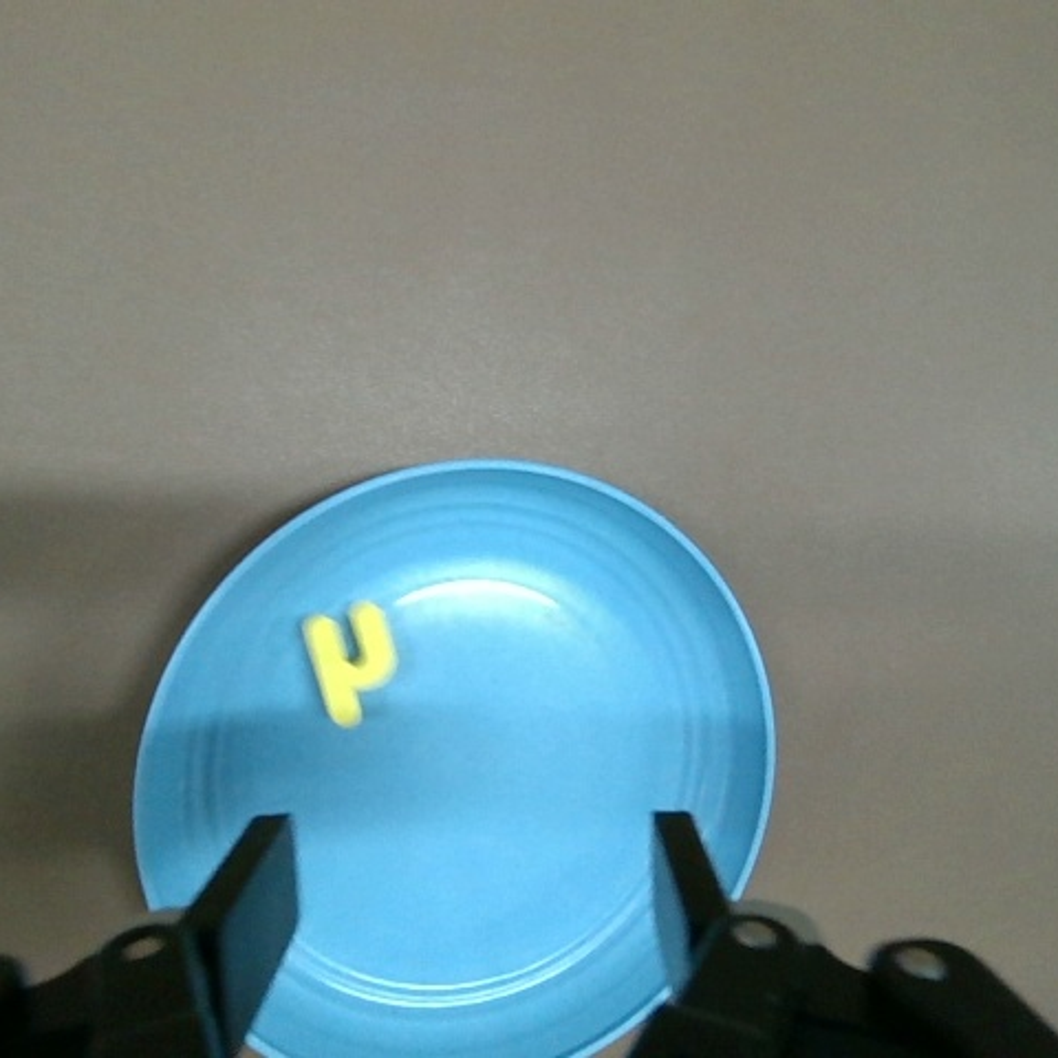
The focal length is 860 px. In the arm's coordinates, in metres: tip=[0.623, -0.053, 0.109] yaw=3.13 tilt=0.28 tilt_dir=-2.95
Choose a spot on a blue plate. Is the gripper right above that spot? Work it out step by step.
Blue plate: at (547, 728)
Where the gripper would land: (398, 701)
Offset right in the image ≈ 0.050 m
Offset up in the image ≈ -0.014 m
Image right, in the arm's axes = (cos(yaw), sin(yaw)) = (cos(3.13), sin(3.13)) = (-1.000, 0.012)
Image up, in the arm's axes = (-sin(yaw), cos(yaw)) = (-0.012, -1.000)
Move = offset right × image right + offset up × image up = 0.050 × (-1.000, 0.012) + (-0.014) × (-0.012, -1.000) = (-0.050, 0.015) m
Target = tip + move = (0.623, -0.053) + (-0.050, 0.015) = (0.573, -0.038) m
Length of the move = √((-0.050)² + 0.015²) = 0.052 m
Lined up (within 0.02 m)? 0.052 ≥ 0.02, so no
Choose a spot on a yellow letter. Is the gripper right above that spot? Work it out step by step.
Yellow letter: at (351, 666)
Where the gripper would land: (398, 701)
Offset right in the image ≈ -0.014 m
Offset up in the image ≈ 0.014 m
Image right, in the arm's axes = (cos(yaw), sin(yaw)) = (cos(3.13), sin(3.13)) = (-1.000, 0.012)
Image up, in the arm's axes = (-sin(yaw), cos(yaw)) = (-0.012, -1.000)
Move = offset right × image right + offset up × image up = -0.014 × (-1.000, 0.012) + 0.014 × (-0.012, -1.000) = (0.014, -0.014) m
Target = tip + move = (0.623, -0.053) + (0.014, -0.014) = (0.637, -0.067) m
Length of the move = √(0.014² + (-0.014)²) = 0.01980 m
Lined up (within 0.02 m)? 0.01980 < 0.02, so yes
